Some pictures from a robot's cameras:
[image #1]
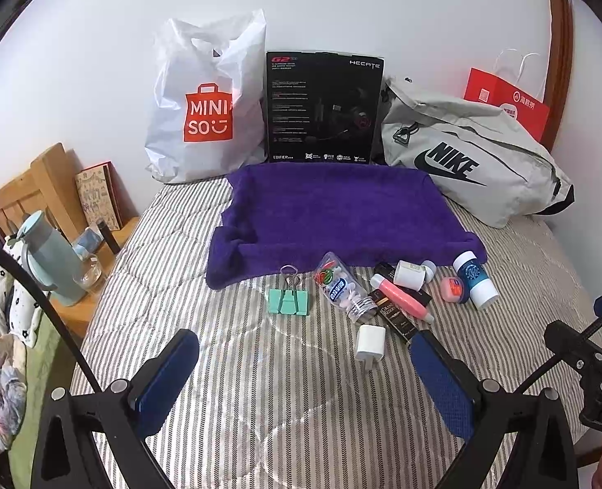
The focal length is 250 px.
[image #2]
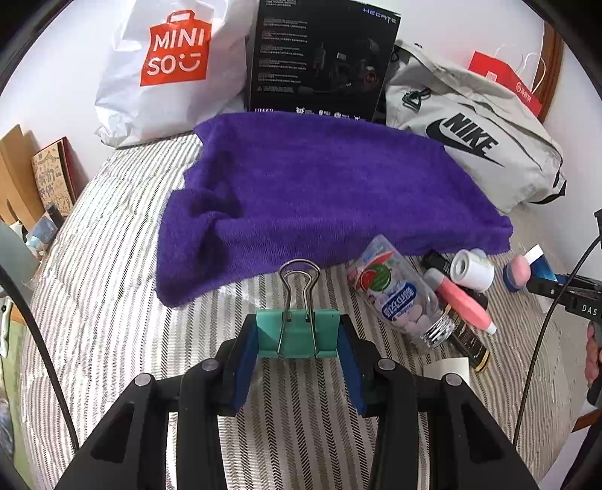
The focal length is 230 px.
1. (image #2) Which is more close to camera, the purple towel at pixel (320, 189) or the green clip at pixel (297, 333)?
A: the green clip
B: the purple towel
A
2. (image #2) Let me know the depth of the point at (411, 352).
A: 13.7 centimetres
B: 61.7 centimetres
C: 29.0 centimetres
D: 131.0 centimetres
A
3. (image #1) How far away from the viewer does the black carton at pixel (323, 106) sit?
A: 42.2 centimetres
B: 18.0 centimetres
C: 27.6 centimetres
A
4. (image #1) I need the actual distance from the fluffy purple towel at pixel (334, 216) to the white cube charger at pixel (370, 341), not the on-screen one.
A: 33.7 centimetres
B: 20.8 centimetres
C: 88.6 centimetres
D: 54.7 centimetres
B
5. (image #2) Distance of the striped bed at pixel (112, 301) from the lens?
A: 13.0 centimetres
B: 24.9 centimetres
A
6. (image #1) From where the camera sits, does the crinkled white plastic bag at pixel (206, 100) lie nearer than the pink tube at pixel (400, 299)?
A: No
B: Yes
A
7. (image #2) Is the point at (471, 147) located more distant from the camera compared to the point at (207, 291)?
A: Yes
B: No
A
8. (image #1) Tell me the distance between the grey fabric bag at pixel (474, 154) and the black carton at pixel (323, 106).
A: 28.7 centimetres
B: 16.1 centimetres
A
